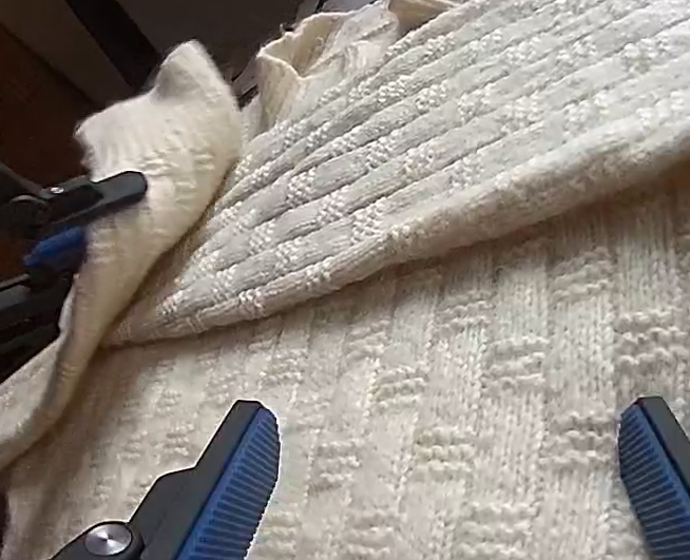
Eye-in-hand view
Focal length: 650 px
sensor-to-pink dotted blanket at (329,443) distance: Not in the image.
cream sweater position in the image: (672,298)
